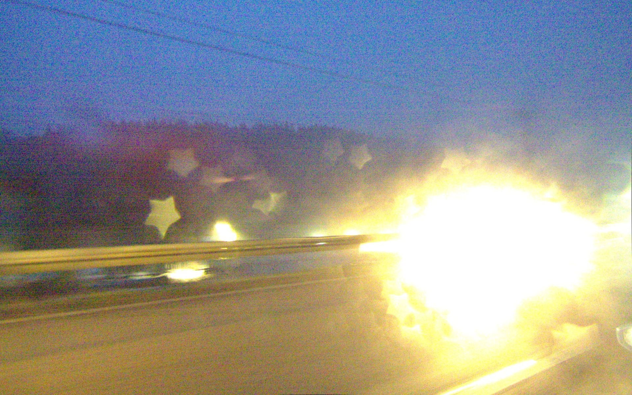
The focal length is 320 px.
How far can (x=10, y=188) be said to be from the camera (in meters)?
16.1

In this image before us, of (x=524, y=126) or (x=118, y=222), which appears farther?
(x=118, y=222)

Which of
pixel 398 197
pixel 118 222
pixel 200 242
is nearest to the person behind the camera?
pixel 200 242

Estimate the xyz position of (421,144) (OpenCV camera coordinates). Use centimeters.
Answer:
(312, -162, 984)

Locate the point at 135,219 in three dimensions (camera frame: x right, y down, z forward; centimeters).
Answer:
(-1317, 137, 2329)

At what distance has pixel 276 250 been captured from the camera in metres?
6.52

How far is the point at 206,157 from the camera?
73.7ft

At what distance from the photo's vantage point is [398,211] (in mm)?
10171

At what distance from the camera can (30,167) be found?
54.9 feet

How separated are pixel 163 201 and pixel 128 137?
491cm

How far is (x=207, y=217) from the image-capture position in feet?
85.2

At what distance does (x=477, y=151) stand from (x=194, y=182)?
1619cm

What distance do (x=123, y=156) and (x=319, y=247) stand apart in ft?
71.4

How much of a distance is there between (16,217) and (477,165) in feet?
75.2

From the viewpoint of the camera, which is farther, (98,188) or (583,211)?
(98,188)

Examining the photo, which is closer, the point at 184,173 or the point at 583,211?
the point at 583,211

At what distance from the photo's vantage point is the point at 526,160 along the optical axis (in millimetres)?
18059

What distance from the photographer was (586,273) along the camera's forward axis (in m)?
6.67

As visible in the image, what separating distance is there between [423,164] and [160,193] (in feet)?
60.8

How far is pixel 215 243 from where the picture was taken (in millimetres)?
5877

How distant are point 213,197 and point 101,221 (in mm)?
6663

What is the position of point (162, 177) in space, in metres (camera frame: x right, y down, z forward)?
(-10.37, -1.40, 21.59)

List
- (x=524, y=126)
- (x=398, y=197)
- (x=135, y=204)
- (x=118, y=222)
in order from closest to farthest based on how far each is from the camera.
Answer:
(x=398, y=197) → (x=524, y=126) → (x=135, y=204) → (x=118, y=222)
